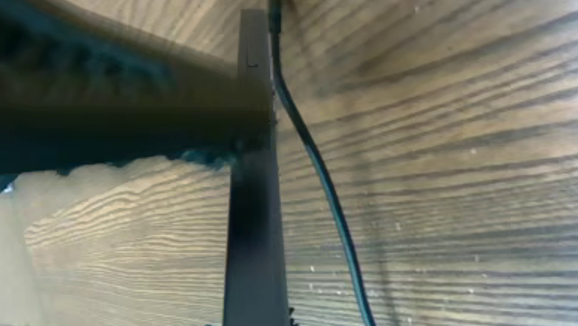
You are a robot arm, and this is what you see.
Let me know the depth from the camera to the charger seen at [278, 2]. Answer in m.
Roughly 0.234 m.

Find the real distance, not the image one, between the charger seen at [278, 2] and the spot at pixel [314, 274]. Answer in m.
Roughly 0.139 m.

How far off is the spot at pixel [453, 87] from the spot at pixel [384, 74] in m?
Roughly 0.031 m.

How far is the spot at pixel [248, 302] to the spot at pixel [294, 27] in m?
Roughly 0.175 m.

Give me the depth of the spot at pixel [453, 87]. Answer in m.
Roughly 0.180 m.

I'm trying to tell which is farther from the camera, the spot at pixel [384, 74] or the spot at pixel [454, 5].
The spot at pixel [384, 74].

